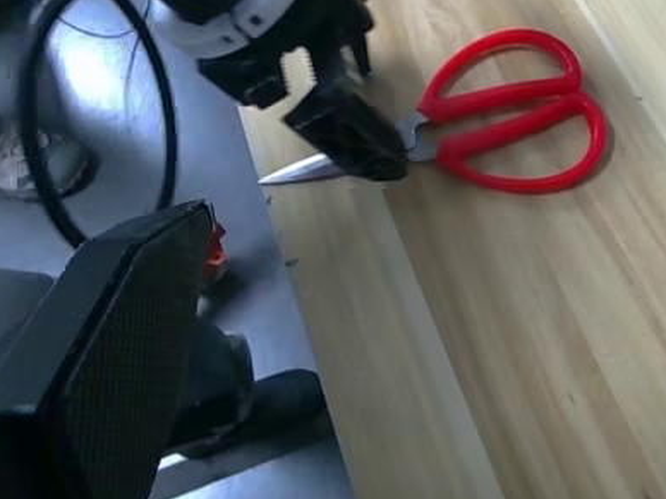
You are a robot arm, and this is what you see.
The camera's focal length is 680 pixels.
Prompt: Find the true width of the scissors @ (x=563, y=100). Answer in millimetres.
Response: Looks like 87 mm.

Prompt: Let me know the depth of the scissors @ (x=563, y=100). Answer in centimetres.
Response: Roughly 33 cm.

